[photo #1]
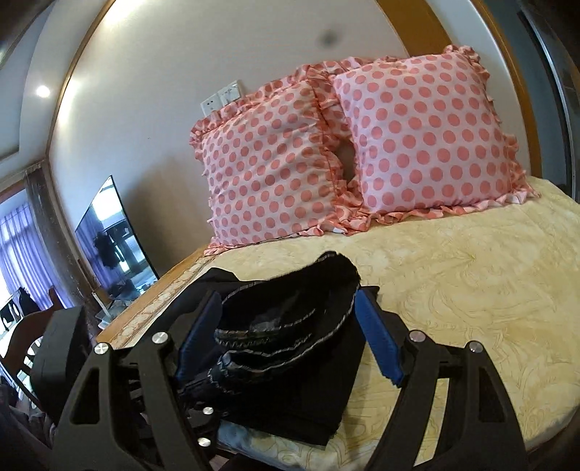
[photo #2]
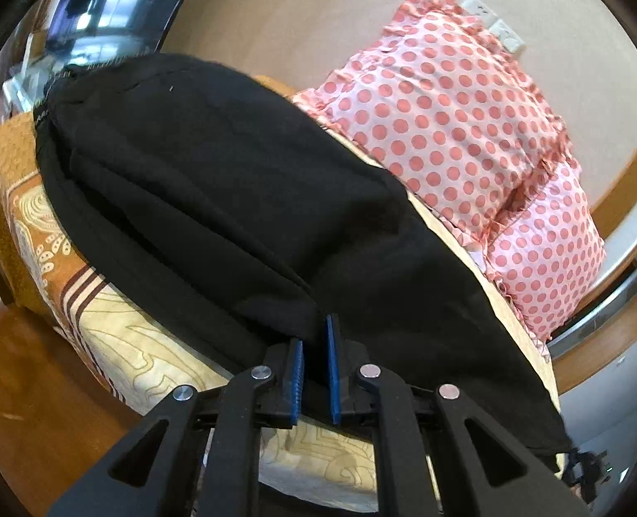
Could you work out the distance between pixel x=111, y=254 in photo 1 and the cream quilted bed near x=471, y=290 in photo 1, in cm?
162.5 cm
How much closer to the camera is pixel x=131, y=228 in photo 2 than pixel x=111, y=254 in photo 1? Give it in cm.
98.7 cm
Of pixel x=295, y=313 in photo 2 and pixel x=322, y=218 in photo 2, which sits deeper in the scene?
pixel x=322, y=218 in photo 2
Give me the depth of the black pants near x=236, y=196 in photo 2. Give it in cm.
14.4 cm
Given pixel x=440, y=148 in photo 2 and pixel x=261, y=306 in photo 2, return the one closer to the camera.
pixel x=261, y=306 in photo 2
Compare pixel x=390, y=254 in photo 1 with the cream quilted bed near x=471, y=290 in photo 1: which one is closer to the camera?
the cream quilted bed near x=471, y=290 in photo 1
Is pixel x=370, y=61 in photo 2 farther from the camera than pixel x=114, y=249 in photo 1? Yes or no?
no
